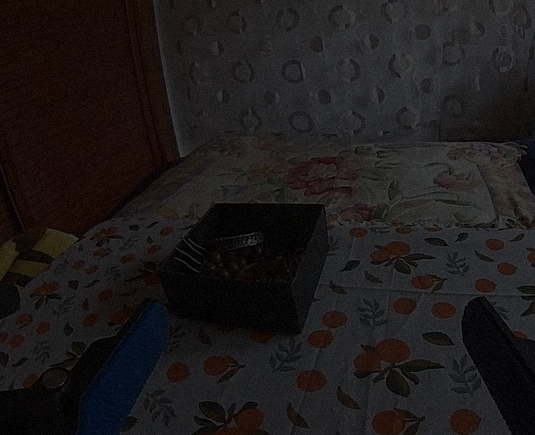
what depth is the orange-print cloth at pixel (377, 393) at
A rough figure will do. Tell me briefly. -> Depth: 9 inches.
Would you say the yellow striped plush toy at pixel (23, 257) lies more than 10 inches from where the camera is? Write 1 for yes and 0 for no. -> 1
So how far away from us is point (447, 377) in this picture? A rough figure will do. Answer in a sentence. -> It's roughly 9 inches from the lens.
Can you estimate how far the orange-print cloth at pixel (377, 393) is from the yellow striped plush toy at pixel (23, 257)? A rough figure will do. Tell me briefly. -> ~27 inches
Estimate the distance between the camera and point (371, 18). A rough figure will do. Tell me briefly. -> Roughly 69 inches from the viewpoint.
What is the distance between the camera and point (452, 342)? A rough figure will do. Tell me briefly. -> Estimated at 10 inches.
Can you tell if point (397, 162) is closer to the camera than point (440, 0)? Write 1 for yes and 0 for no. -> 1
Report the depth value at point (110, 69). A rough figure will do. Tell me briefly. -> Close to 46 inches.
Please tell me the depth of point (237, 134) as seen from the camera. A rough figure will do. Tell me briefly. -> Close to 93 inches.
